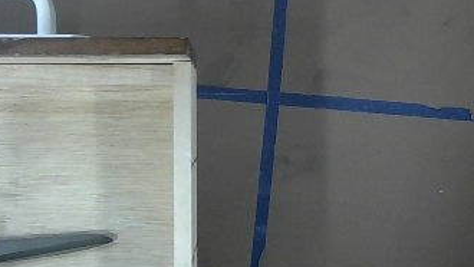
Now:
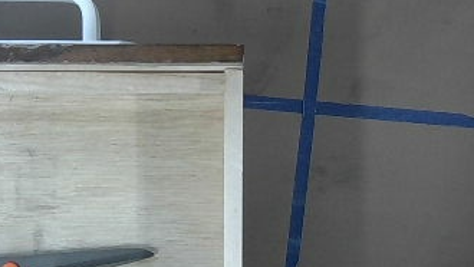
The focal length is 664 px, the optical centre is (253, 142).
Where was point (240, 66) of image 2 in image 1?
[187, 58]
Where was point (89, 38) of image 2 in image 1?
[44, 31]
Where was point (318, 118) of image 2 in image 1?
[282, 108]
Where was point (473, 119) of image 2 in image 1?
[433, 109]
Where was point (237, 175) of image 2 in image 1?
[187, 163]
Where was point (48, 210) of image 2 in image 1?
[11, 197]
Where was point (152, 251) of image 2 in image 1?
[112, 237]
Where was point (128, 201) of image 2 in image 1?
[88, 189]
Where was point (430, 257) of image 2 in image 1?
[392, 244]
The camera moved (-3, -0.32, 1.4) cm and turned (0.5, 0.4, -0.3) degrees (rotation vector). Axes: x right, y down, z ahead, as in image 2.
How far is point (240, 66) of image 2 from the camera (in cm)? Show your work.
Match in image 1: (187, 58)
Lens distortion: small
Corrected for the turn = (187, 58) rotated by (-0.5, -0.4, 0.3) degrees = (183, 63)
Shift in x = 183 − 240 = -57 px
Pixels from centre = 183 − 253 = -70 px
Depth = (focal length × move right − pixels from centre × move ahead) ÷ shift = (664 × (-3) − (-70) × 1.4) ÷ (-57) = (-1992 − (-98)) ÷ (-57) = -1894 ÷ (-57) = 33.2 cm
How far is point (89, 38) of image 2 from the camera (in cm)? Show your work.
Match in image 1: (44, 31)
Lens distortion: small
Corrected for the turn = (44, 31) rotated by (-0.5, -0.4, 0.3) degrees = (40, 36)
Shift in x = 40 − 89 = -49 px
Pixels from centre = 40 − 253 = -213 px
Depth = (focal length × move right − pixels from centre × move ahead) ÷ shift = (664 × (-3) − (-213) × 1.4) ÷ (-49) = (-1992 − (-298.2)) ÷ (-49) = -1693.8 ÷ (-49) = 34.6 cm
